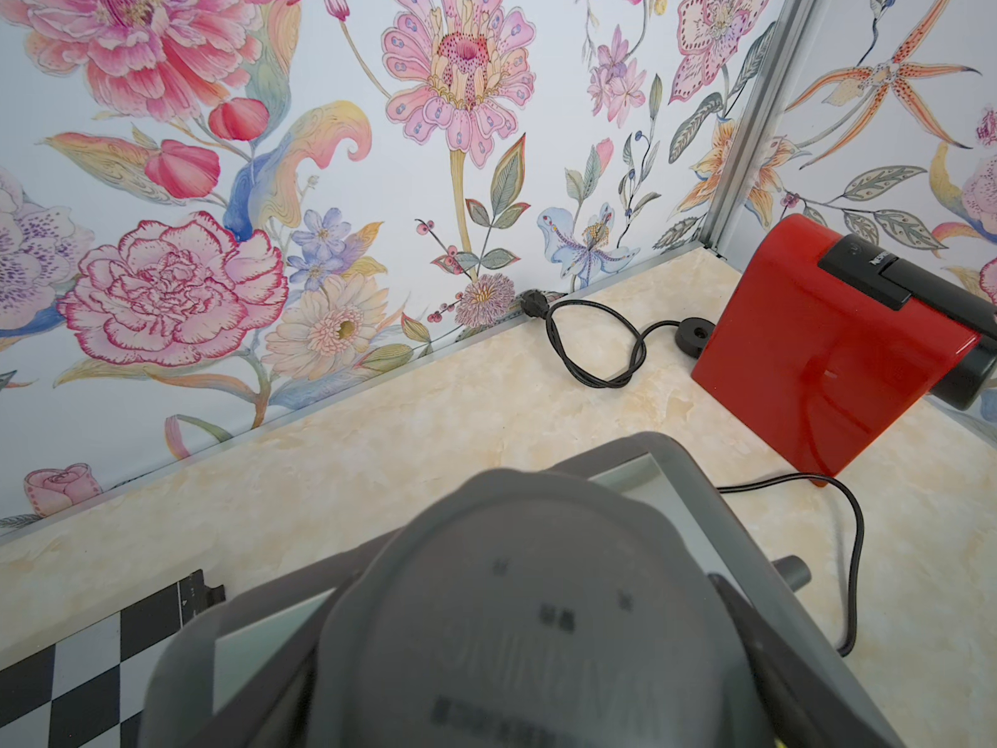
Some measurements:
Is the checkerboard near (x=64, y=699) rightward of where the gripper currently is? no
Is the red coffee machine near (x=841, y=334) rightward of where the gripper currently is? yes
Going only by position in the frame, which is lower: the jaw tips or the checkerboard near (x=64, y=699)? the checkerboard near (x=64, y=699)
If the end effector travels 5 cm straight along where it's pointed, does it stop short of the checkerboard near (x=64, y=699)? yes
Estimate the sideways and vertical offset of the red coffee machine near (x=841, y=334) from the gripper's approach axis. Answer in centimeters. right 27.6 cm, down 6.3 cm
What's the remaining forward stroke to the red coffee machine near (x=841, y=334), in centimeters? 28.9 cm
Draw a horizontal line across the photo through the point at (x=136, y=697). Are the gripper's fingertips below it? no
